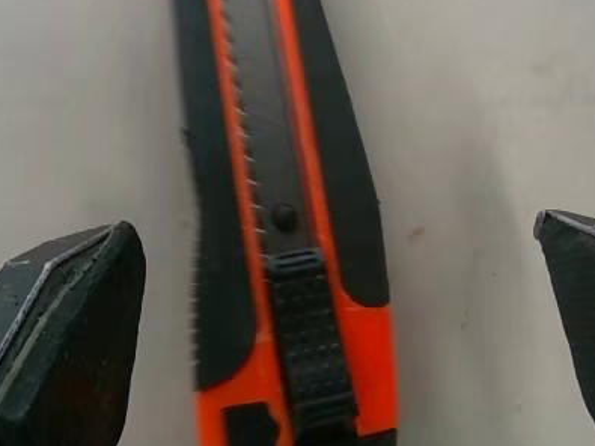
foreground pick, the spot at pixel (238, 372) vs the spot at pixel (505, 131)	spot at pixel (238, 372)
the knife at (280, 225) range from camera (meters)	0.110
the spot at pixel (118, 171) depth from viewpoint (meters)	0.114
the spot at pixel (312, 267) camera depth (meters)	0.107
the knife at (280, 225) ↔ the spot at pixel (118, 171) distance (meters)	0.034
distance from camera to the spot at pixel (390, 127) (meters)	0.125
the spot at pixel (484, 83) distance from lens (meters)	0.131
